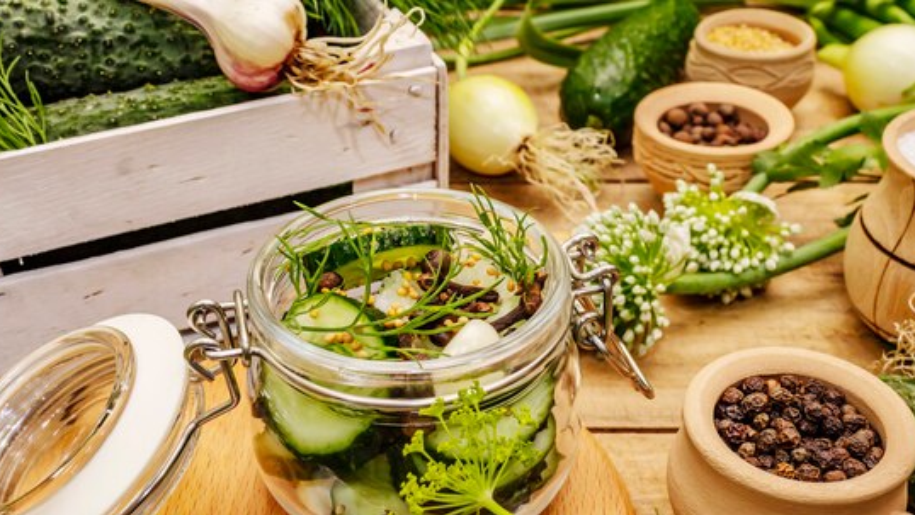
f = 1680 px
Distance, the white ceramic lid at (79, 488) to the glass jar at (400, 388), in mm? 91 millimetres
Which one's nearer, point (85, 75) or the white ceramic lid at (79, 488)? the white ceramic lid at (79, 488)
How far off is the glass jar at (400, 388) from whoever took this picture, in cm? 44.9 centimetres
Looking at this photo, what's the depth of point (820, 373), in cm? 49.7 centimetres
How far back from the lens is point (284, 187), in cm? 60.3 centimetres
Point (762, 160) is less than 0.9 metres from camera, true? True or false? true
